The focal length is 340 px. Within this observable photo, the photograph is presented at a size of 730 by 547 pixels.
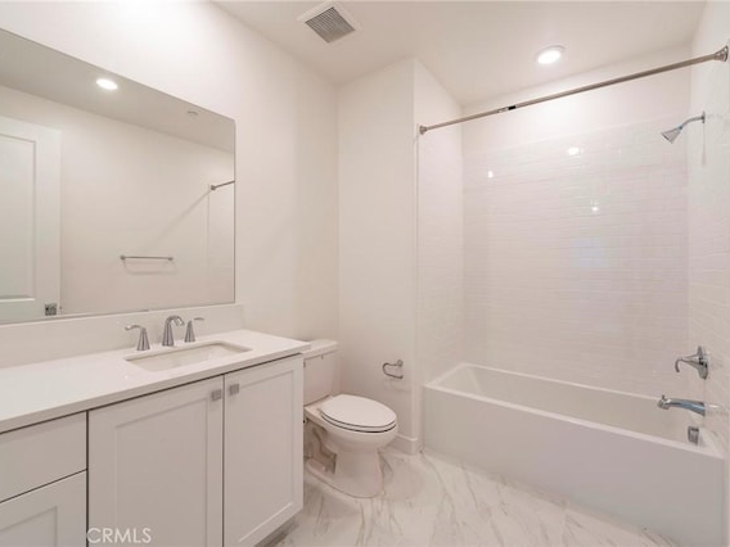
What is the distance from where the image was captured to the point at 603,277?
2374mm

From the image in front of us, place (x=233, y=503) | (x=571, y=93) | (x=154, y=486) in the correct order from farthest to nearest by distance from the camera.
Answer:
(x=571, y=93) → (x=233, y=503) → (x=154, y=486)

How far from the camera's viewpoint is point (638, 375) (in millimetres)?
2268

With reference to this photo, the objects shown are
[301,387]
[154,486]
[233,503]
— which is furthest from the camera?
[301,387]

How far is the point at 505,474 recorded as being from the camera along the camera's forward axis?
1.97 m

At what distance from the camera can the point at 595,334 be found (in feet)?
7.89

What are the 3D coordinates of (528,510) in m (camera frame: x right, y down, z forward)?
(0.82, 1.19, 1.71)

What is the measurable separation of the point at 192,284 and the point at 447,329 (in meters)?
1.84

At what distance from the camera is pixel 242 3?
5.71 ft

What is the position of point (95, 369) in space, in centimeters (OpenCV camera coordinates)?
(-93, 33, 112)

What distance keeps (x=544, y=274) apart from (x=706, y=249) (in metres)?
0.90

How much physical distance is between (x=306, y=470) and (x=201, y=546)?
91 centimetres

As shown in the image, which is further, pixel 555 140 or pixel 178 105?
pixel 555 140

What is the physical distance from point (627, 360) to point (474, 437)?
1.18 meters

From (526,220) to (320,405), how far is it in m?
2.03

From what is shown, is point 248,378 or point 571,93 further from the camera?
point 571,93

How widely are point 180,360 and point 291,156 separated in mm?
1386

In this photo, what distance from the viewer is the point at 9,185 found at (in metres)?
1.14

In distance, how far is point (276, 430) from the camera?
1.39 metres

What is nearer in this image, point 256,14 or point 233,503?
point 233,503

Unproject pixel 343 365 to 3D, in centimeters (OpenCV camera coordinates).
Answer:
(-16, 69, 250)

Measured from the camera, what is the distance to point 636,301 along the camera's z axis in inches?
89.6

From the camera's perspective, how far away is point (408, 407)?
2.22 meters
